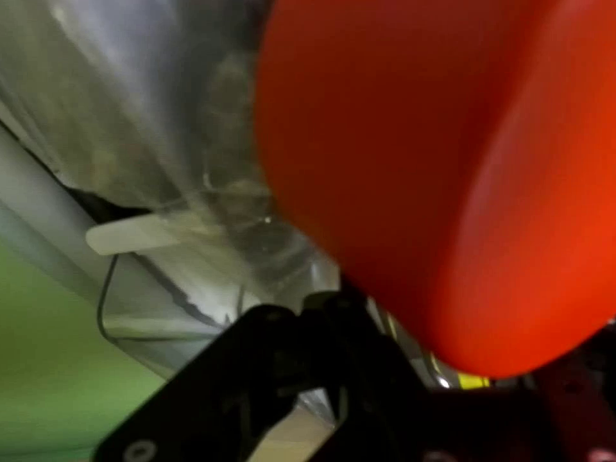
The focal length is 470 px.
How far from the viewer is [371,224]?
67 mm

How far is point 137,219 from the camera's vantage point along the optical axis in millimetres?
161

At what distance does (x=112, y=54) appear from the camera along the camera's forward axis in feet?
0.279

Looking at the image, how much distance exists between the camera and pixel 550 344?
80 millimetres

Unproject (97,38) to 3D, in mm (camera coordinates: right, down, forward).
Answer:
(-36, -33, 83)

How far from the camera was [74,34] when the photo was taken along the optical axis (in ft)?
0.271

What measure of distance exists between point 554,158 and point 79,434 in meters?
0.309

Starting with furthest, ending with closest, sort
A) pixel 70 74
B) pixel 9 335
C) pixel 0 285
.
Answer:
pixel 9 335
pixel 0 285
pixel 70 74

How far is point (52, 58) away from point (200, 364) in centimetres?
6.7

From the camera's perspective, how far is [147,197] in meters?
0.120

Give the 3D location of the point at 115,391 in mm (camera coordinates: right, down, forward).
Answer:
(-92, 77, 228)

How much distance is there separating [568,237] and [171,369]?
17.8cm

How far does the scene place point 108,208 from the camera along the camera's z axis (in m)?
0.168

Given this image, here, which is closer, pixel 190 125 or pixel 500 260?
pixel 500 260

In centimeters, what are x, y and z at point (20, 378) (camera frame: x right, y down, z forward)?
(-12.9, 6.7, 21.4)

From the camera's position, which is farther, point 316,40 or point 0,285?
point 0,285

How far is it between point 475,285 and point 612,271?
0.032 metres

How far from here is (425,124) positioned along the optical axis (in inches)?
2.11

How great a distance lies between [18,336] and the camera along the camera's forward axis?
0.183 metres

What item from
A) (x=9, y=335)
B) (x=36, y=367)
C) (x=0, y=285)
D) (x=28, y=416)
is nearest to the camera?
(x=0, y=285)

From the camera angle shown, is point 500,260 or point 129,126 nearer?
point 500,260

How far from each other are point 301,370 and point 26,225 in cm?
10.4

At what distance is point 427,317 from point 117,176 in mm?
85
